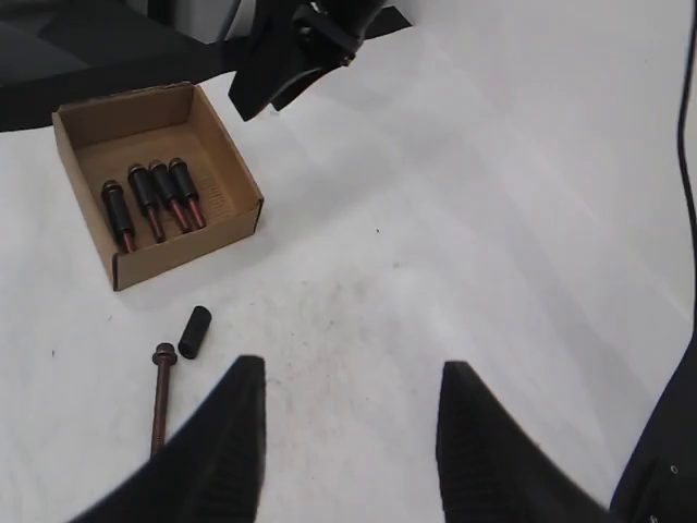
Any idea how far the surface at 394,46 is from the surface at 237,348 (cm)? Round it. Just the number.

55

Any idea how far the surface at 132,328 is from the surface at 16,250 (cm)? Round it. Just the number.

11

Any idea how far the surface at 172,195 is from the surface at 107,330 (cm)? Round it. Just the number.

13

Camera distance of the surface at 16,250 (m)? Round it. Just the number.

0.42

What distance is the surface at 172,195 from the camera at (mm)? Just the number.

462

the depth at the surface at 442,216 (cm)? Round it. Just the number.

59

